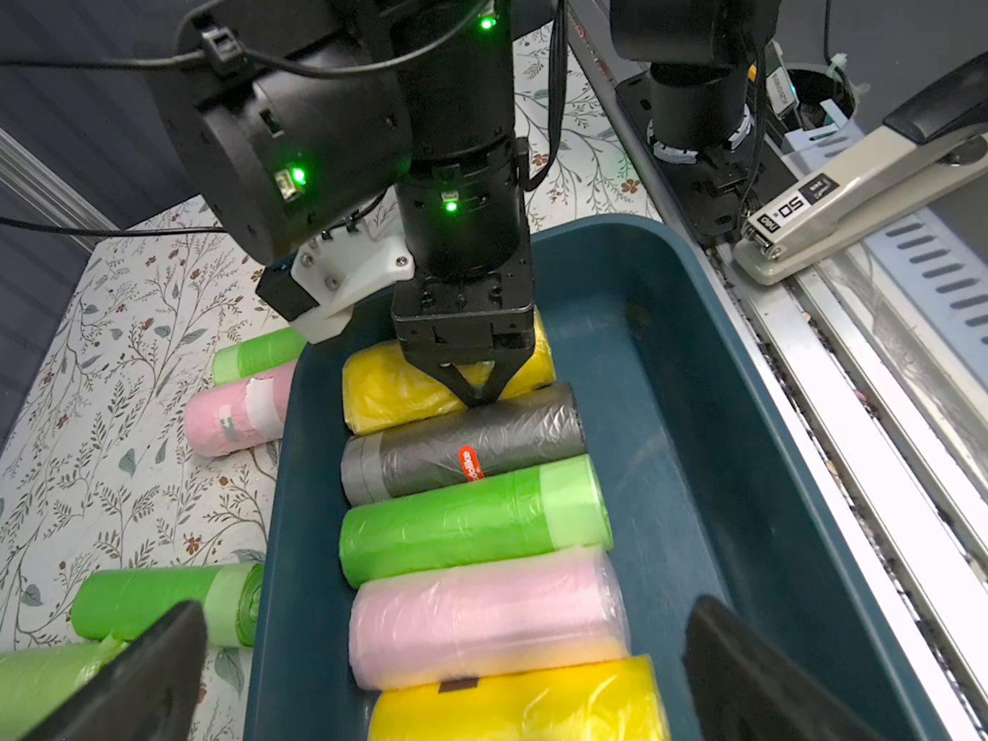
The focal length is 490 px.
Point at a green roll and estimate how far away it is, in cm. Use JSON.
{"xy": [525, 512], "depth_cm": 24.2}
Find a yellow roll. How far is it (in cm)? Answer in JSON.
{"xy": [568, 722], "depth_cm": 19.1}
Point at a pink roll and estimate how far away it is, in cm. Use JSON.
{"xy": [516, 614], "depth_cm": 21.3}
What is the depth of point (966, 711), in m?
0.19
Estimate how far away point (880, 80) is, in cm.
35.0
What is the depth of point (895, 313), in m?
0.27
